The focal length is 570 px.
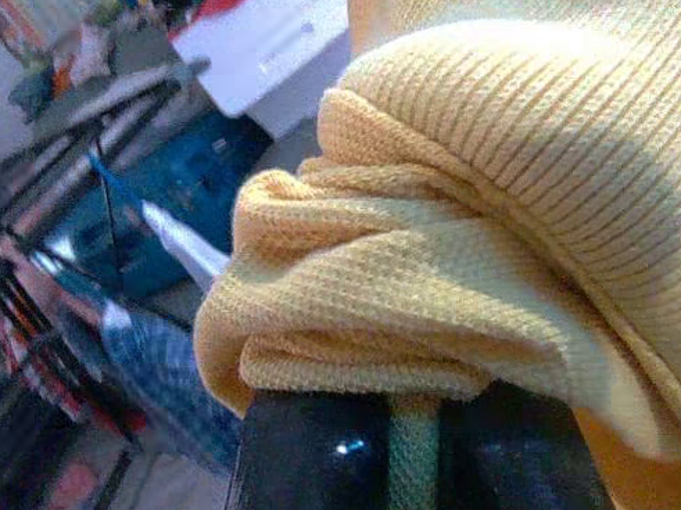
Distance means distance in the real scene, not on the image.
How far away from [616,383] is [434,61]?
0.131 ft

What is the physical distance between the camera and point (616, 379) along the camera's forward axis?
0.199 ft

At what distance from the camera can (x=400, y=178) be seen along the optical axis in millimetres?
59

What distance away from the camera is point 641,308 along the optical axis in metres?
0.060

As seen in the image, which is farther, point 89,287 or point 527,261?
point 89,287

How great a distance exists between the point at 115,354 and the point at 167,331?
0.054m

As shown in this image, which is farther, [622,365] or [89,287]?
[89,287]

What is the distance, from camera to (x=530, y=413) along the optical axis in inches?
2.37

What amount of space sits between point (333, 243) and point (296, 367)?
0.015m

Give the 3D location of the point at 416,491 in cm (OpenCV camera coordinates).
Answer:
(0.8, 2.6, 6.1)

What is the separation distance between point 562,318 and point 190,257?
0.659 meters

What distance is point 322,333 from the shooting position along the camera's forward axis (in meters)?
0.063

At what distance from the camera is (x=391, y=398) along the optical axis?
0.202 ft

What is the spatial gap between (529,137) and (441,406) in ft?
0.099

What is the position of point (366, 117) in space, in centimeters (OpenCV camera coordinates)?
(0.3, -1.5, 6.2)

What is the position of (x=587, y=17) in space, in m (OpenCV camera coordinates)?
(0.028, -0.027, 0.062)

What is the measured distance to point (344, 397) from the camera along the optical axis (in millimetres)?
61

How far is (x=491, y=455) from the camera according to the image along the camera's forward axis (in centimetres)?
5.6

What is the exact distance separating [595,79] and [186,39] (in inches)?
46.46

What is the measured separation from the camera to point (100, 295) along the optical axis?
0.577m

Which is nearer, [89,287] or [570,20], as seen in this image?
[570,20]
